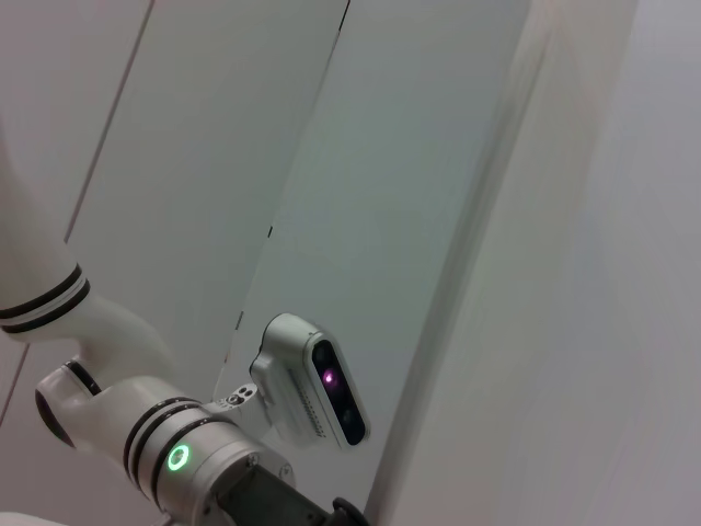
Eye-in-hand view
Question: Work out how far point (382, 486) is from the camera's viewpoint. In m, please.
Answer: 1.286 meters

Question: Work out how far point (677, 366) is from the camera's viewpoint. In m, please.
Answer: 0.640 meters

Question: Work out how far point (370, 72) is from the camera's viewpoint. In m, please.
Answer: 1.332 meters

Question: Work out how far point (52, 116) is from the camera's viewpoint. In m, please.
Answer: 1.351 meters

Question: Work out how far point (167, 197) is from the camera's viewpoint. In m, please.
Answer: 1.355 meters

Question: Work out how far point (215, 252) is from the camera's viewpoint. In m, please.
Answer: 1.343 meters

